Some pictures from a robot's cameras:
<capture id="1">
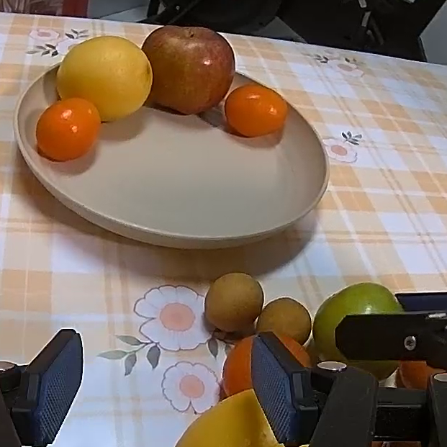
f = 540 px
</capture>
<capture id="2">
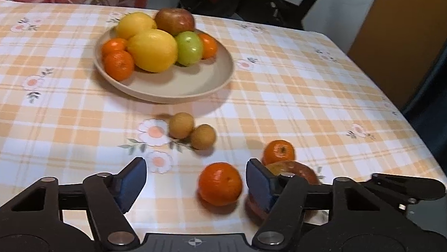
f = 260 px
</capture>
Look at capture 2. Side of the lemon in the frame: left.
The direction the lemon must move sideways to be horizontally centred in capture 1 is right.
